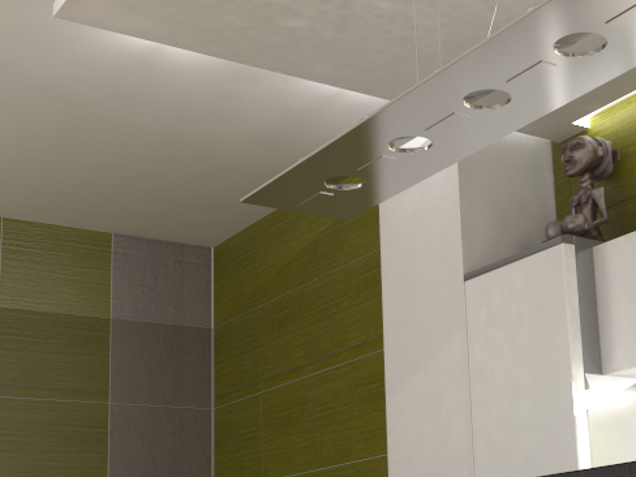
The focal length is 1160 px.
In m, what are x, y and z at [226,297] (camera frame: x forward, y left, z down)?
(5.86, 0.45, 0.30)

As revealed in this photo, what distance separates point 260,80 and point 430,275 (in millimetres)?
941

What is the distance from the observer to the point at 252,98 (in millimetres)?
4308

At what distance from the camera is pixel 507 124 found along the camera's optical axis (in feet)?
8.45

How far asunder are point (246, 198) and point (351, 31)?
2.78 feet

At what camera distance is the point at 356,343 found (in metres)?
4.72

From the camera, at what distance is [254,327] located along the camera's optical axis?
5542 mm

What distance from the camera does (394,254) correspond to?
456 cm

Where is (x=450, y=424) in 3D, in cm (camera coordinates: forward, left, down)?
(408, -47, 66)

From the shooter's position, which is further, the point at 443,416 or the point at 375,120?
the point at 443,416

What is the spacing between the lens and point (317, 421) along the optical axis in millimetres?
4908

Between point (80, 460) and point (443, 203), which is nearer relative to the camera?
point (443, 203)

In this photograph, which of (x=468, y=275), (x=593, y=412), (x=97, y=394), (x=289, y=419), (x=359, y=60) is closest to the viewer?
(x=593, y=412)

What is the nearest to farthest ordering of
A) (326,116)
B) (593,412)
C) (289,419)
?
(593,412) → (326,116) → (289,419)

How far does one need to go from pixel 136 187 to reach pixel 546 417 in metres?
2.31

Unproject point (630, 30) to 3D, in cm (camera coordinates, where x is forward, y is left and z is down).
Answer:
(215, -58, -39)

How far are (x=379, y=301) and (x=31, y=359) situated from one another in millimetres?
1791

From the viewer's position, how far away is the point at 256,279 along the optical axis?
5594 mm

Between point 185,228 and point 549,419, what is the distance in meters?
2.62

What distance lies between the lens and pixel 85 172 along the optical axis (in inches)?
198

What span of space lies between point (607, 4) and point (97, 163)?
10.5 ft

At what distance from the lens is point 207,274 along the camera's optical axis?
19.7ft

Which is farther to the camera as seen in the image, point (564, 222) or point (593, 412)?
point (564, 222)
